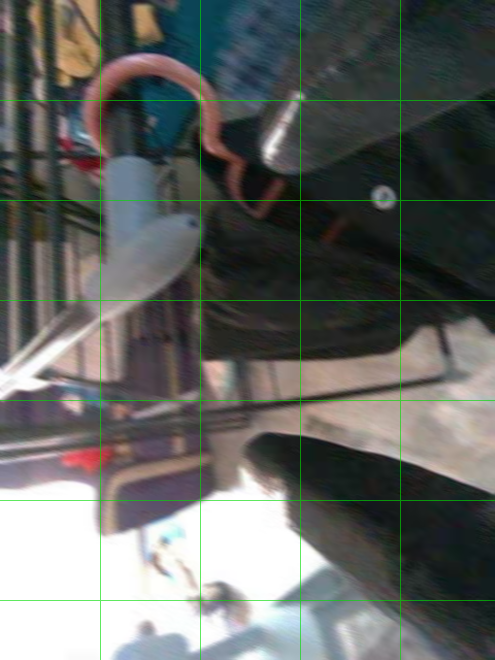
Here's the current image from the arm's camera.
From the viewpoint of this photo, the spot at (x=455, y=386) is 83.7 cm away.
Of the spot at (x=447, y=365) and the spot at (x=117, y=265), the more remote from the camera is the spot at (x=447, y=365).
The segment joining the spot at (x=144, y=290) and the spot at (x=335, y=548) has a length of 13.6 cm.
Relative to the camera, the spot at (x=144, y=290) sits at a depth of 17.7 cm.
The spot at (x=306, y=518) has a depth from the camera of 6.9 cm.
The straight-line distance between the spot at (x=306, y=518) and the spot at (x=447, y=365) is 85.6 cm.
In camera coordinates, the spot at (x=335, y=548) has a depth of 6.4 cm.
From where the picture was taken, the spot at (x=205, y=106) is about 20.4 cm away.
